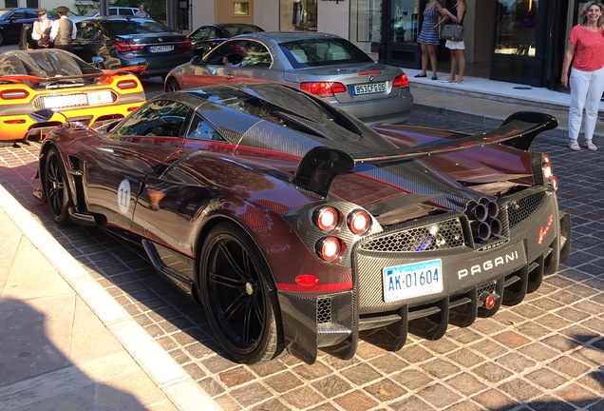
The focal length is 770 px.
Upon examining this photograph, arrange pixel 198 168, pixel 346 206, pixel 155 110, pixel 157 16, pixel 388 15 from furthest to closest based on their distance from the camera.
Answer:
pixel 157 16 → pixel 388 15 → pixel 155 110 → pixel 198 168 → pixel 346 206

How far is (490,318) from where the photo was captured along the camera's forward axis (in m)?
4.78

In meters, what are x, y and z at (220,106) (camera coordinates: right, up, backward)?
(-0.55, 0.68, -5.21)

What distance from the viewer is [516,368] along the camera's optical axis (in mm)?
4129

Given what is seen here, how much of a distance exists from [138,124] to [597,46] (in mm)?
6093

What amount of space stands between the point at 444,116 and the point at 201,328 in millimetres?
8838

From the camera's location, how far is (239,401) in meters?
3.86

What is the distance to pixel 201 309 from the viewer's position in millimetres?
5020

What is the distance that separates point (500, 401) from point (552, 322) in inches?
42.7

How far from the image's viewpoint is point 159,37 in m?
16.5

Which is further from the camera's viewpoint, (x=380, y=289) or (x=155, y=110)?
(x=155, y=110)

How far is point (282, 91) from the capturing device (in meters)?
5.53

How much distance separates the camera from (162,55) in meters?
16.5

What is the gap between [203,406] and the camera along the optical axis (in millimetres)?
3713

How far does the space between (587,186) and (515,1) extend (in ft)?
26.3

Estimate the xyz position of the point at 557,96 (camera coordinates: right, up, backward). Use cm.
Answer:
(445, 189, -1331)

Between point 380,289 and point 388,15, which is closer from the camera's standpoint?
point 380,289

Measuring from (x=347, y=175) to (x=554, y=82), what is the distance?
1105 cm

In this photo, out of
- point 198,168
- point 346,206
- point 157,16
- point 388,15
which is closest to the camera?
point 346,206

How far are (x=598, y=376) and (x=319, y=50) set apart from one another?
24.2ft

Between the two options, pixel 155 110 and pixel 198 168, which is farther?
pixel 155 110

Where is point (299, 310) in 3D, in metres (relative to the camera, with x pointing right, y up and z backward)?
(-0.01, -0.51, -3.72)

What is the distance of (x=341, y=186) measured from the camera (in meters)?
4.15
